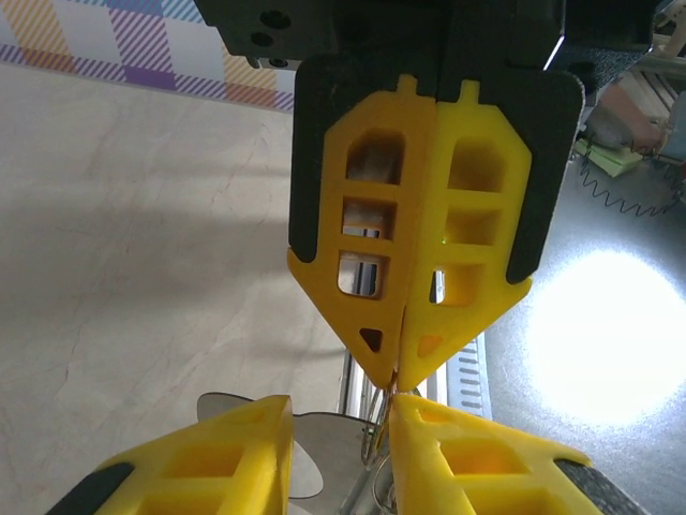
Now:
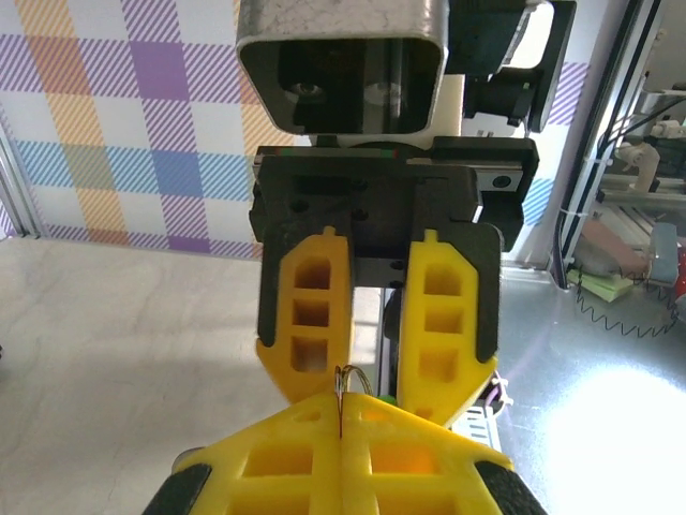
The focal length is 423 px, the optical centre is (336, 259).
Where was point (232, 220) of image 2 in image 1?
[199, 51]
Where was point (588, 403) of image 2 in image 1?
[577, 279]
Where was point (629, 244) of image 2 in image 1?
[646, 114]
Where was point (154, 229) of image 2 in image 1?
[106, 55]
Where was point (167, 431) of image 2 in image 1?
[133, 286]
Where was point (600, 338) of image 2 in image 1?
[598, 214]
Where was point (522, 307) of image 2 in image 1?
hidden
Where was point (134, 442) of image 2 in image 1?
[97, 296]
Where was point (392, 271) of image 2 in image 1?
moved
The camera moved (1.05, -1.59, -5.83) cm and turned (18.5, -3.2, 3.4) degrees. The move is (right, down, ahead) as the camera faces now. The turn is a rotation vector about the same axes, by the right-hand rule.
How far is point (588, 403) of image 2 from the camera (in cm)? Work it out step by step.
Match in image 1: (577, 279)
Lens distortion: small
Corrected for the turn = (577, 279) rotated by (-18.5, 3.2, -3.4) degrees = (632, 409)
Parallax in x = 632 - 588 = 44 px
Pixels from centre = 632 - 336 = 296 px
Depth = (focal length * move right - pixels from centre * move ahead) / parallax = (423 * 1.05 - 296 * (-5.83)) / 44 = (444.15 - (-1725.68)) / 44 = 2169.83 / 44 = 49.3 cm
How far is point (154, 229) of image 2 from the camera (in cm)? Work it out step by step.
Match in image 1: (106, 55)
Lens distortion: small
Corrected for the turn = (106, 55) rotated by (-18.5, 3.2, -3.4) degrees = (147, 220)
Parallax in y = 220 - 229 = -9 px, too small to triangulate
Depth by eye ~ 84.7 cm
